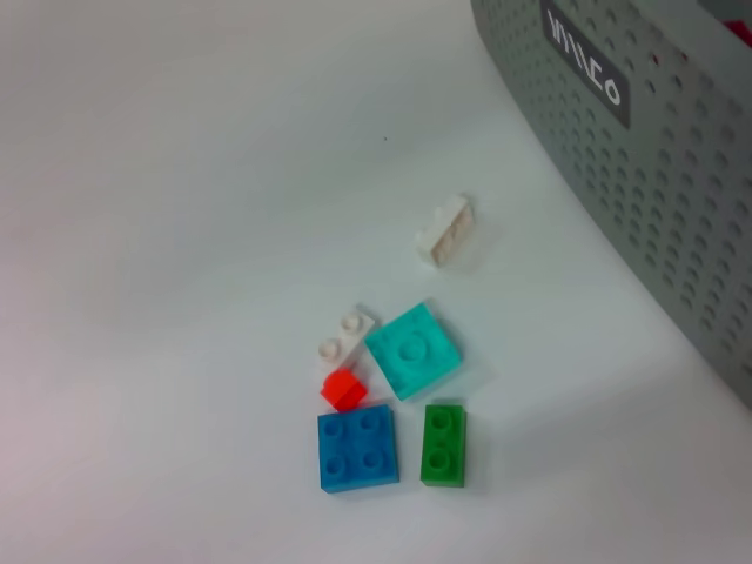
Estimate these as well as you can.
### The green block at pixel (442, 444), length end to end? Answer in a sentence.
Judging from the image, the green block at pixel (442, 444) is about 33 millimetres long.

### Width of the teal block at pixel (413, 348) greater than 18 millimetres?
yes

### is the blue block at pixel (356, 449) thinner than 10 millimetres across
no

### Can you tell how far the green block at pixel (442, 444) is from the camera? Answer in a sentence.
From the lens, the green block at pixel (442, 444) is about 285 millimetres away.

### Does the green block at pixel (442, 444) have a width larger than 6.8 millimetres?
yes

